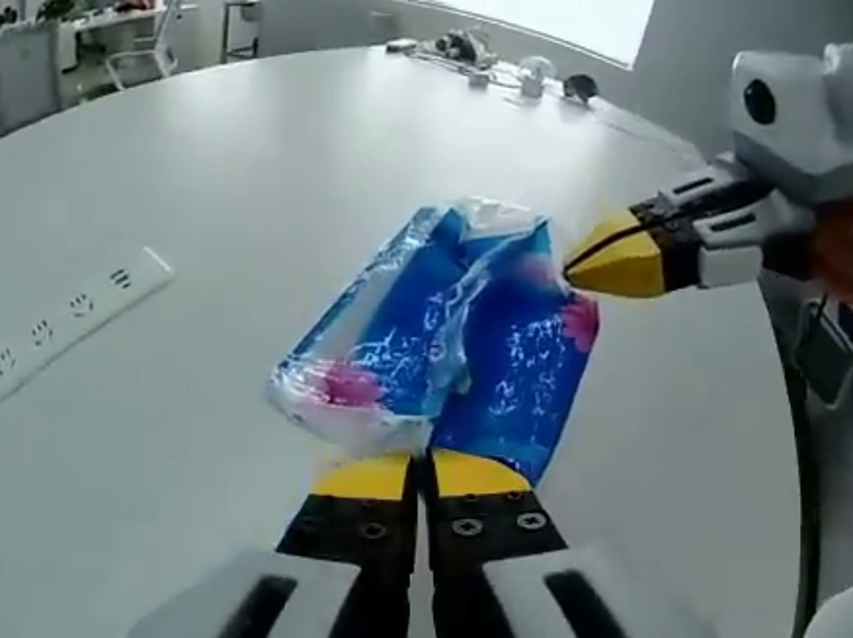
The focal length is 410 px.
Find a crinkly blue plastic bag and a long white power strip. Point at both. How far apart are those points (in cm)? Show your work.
Crinkly blue plastic bag: at (455, 344), depth ≈ 14.3 cm
Long white power strip: at (86, 313), depth ≈ 23.1 cm
Offset across the image ≈ 26.3 cm
Depth offset = 23.1 − 14.3 = 8.8 cm
Distance = √(offset across the image² + depth offset²) = √(26.3² + 8.8²) = 27.7 cm
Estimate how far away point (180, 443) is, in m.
0.188
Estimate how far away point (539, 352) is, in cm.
15.6
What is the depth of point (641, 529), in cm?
19.3
